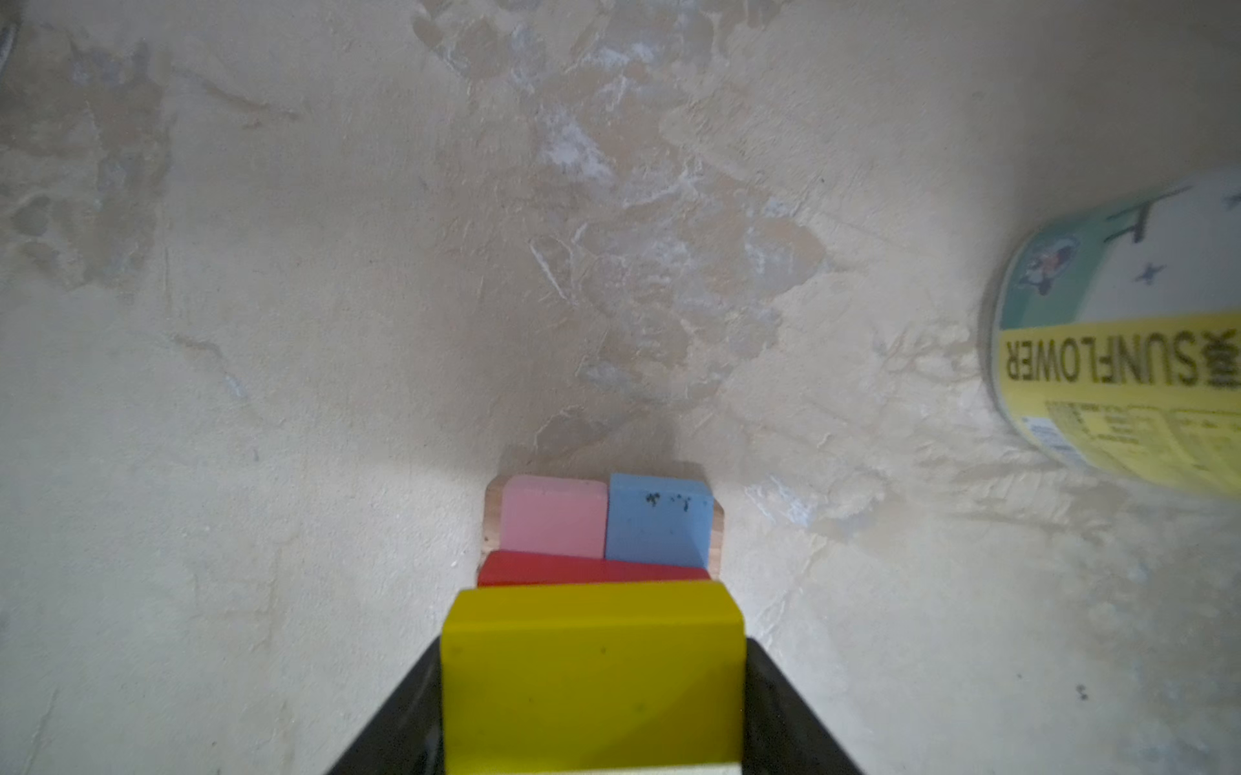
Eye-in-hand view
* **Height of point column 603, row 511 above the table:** 29 mm.
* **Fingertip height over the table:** 56 mm.
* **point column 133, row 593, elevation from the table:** 0 mm.
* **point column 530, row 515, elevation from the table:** 30 mm.
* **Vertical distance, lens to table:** 149 mm.
